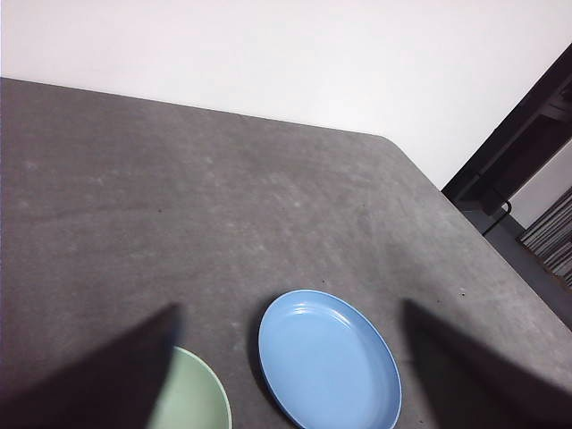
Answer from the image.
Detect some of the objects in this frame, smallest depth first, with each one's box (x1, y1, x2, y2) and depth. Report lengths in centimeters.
- light green plate: [147, 347, 231, 429]; 38.4 cm
- blue plate: [258, 290, 401, 429]; 51.5 cm

